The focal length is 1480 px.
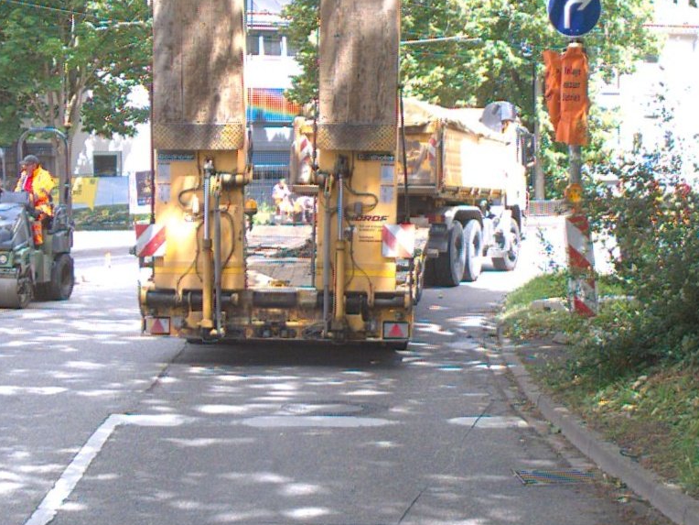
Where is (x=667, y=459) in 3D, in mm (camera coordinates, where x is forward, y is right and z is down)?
(8191, 1731, 1022)

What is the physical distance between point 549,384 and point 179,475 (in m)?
4.13

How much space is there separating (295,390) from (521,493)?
4.40 meters

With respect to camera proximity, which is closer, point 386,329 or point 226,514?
point 226,514

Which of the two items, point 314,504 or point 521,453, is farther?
point 521,453

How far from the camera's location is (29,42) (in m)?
43.7

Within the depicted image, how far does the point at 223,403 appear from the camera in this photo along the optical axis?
1129cm

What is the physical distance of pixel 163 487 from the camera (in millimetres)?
8040

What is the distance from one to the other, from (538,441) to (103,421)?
299cm

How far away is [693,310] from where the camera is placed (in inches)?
418

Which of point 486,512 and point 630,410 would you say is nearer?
point 486,512

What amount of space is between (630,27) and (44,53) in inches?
1125

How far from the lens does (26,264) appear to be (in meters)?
19.3

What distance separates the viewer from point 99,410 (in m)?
10.8

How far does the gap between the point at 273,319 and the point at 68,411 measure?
3068 mm

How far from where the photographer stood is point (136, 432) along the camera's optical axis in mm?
9860

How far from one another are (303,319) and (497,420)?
322 centimetres

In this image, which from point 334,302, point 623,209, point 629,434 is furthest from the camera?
point 334,302

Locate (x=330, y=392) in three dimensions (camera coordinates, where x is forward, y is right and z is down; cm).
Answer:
(1201, -15, 100)

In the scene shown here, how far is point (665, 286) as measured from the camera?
1036 centimetres

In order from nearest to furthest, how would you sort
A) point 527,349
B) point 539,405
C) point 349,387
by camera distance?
point 539,405
point 349,387
point 527,349

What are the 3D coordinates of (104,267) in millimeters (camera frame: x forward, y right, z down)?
(29010, -4833, 96)

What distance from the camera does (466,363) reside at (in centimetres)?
1431
